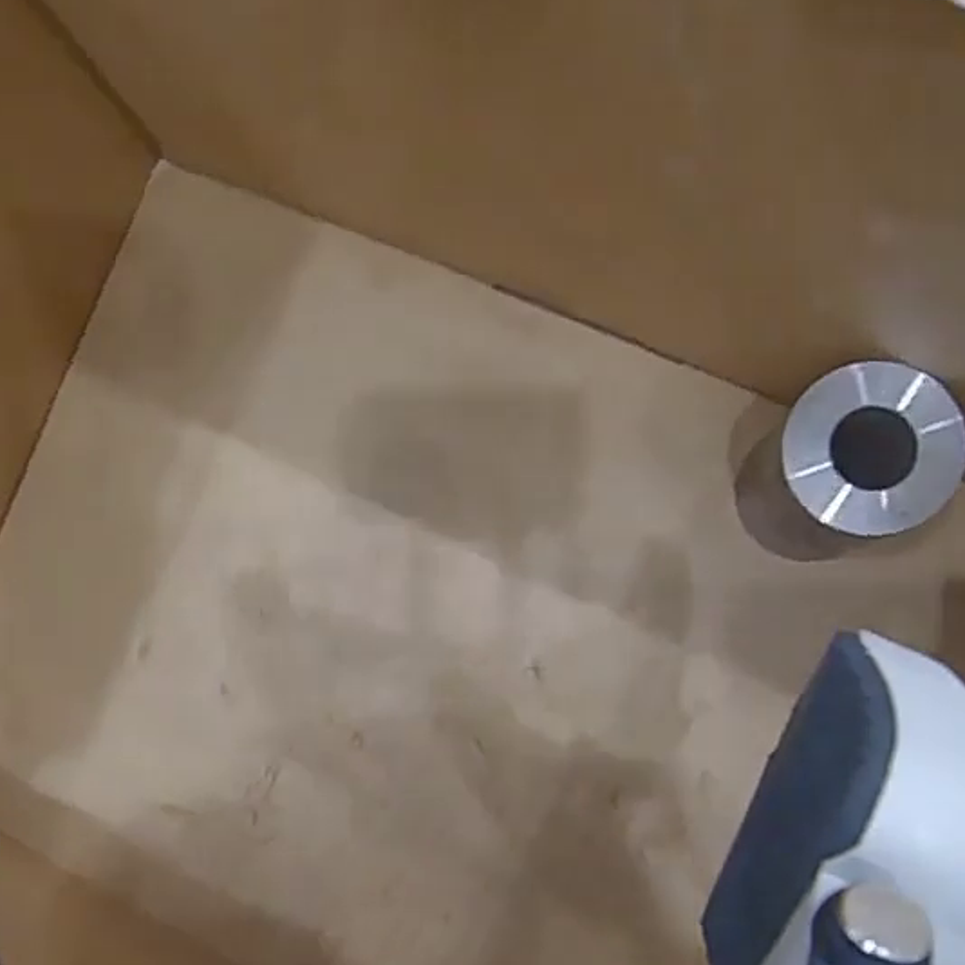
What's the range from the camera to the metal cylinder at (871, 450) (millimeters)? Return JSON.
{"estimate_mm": 199}
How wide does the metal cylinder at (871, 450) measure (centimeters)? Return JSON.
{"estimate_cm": 4.0}
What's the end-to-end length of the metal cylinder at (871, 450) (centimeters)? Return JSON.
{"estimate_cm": 5.9}
